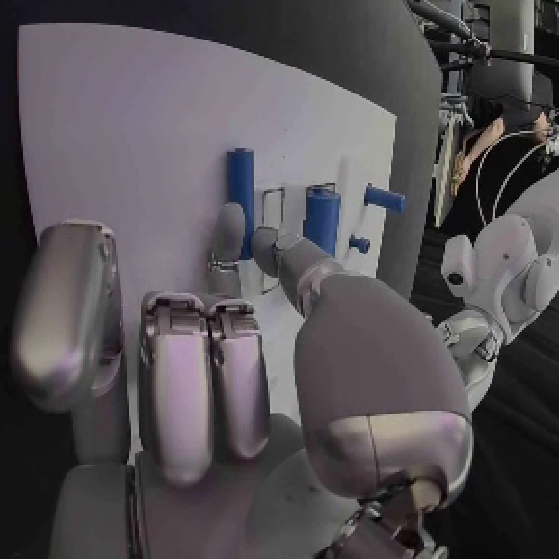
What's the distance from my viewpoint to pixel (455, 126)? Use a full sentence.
The distance from the camera to pixel (455, 126) is 120.3 centimetres.

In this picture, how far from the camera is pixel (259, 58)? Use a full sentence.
The range from the camera to pixel (259, 58) is 12.9 centimetres.

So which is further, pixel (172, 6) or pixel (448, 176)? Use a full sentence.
In terms of distance to the camera, between pixel (172, 6) and pixel (448, 176) the larger belongs to pixel (448, 176).

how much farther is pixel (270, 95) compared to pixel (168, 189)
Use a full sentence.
The additional distance from the camera to pixel (270, 95), beyond pixel (168, 189), is 3.1 centimetres.

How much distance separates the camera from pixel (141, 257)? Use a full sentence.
The distance from the camera to pixel (141, 257) is 11.2 centimetres.

